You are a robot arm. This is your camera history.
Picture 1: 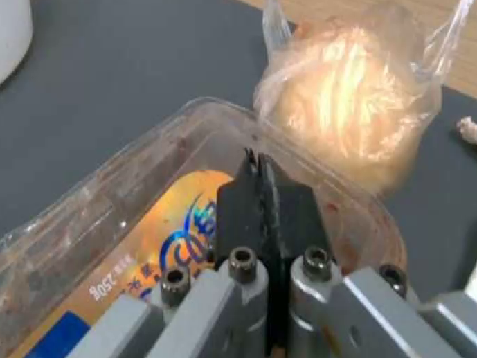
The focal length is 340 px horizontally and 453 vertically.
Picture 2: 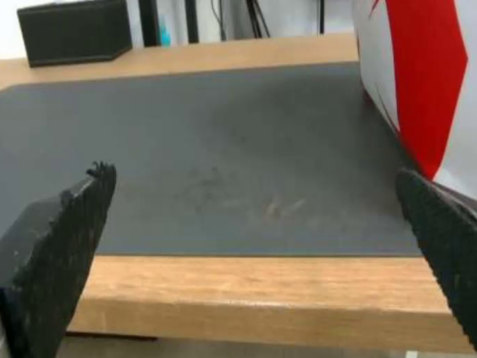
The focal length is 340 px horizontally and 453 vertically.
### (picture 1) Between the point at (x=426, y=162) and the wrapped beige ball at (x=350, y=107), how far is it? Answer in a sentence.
They're about 6.6 centimetres apart.

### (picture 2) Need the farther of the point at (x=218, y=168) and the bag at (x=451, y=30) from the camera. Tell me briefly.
Farther: the point at (x=218, y=168)

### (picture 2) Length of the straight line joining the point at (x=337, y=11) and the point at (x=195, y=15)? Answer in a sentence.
They're about 179.6 centimetres apart.

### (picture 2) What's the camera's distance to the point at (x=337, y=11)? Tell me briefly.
286.3 centimetres, roughly.

